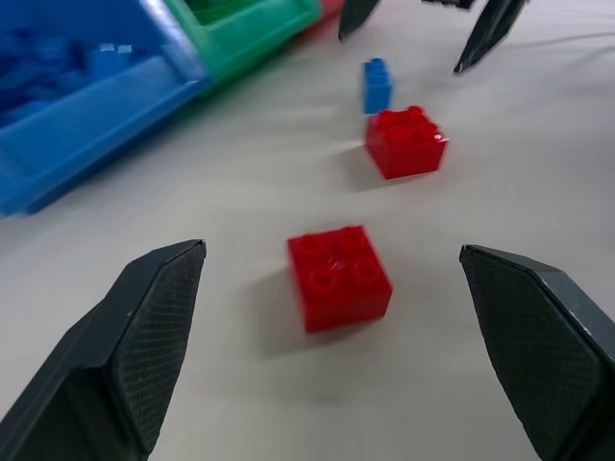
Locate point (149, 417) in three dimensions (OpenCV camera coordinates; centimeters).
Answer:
(-2.8, 3.3, 6.6)

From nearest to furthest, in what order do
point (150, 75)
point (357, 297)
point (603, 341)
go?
point (603, 341) → point (357, 297) → point (150, 75)

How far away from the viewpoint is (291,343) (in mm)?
136

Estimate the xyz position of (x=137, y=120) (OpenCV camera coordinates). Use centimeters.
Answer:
(-8.3, -5.5, 18.4)

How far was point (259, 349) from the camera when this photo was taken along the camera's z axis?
13.4cm

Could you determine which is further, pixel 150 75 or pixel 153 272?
pixel 150 75

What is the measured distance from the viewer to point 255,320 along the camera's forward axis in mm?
142

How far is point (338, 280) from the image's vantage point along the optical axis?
0.135m

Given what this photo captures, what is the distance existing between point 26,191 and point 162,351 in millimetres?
130

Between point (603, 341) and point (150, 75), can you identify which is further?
point (150, 75)

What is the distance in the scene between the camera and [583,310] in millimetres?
65

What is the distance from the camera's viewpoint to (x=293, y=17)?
26.5 centimetres

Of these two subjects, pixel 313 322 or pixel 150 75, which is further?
pixel 150 75

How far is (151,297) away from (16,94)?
23.3 centimetres

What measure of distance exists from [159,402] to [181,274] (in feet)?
0.086

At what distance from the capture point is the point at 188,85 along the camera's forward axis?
201 mm

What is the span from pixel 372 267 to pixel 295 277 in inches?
1.10

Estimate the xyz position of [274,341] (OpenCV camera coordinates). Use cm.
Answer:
(-1.2, 4.0, 13.6)

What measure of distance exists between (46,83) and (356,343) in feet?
0.791

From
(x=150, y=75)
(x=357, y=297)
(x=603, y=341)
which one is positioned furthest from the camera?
(x=150, y=75)

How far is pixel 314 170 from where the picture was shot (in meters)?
0.202

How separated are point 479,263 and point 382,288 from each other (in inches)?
1.67

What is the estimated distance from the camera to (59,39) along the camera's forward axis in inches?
9.40
